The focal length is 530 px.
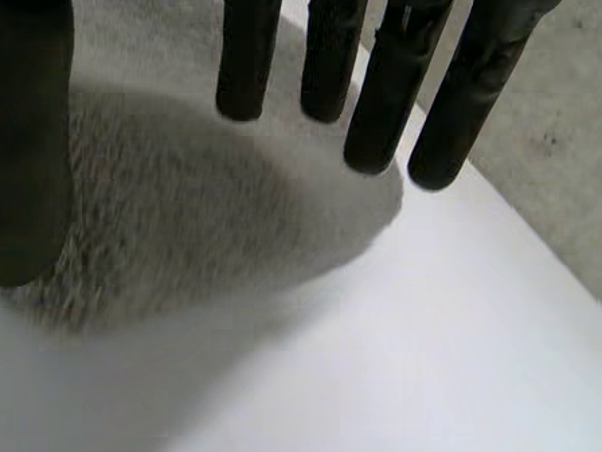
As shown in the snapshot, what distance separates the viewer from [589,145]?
58.2 cm

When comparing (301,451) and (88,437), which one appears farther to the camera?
(301,451)

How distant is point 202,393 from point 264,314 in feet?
0.154

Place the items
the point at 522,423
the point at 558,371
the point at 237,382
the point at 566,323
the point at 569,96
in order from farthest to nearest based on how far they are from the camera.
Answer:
the point at 569,96
the point at 566,323
the point at 558,371
the point at 522,423
the point at 237,382

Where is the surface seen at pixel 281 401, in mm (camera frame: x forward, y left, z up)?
(178, 7, -60)

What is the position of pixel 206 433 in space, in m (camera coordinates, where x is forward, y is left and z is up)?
(0.152, 0.028, -0.061)

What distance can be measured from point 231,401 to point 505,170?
53.6 cm

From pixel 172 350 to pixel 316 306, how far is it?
0.253 ft

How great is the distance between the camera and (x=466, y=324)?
315 millimetres

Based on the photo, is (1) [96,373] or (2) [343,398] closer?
(1) [96,373]

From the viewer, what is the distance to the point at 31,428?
12.3cm

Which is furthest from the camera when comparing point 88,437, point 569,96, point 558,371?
point 569,96

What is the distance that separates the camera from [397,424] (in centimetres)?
21.1

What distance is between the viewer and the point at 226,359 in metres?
0.174

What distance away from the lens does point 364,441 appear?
19.4cm

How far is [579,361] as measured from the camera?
1.364 ft

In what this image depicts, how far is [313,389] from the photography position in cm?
19.3

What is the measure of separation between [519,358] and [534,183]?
327mm

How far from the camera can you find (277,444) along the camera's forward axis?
166 mm

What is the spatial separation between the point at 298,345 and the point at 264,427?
0.135 feet

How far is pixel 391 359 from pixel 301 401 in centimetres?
6.5

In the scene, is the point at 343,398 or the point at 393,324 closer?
the point at 343,398

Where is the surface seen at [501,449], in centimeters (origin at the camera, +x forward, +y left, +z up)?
(25.0, -9.2, -10.3)
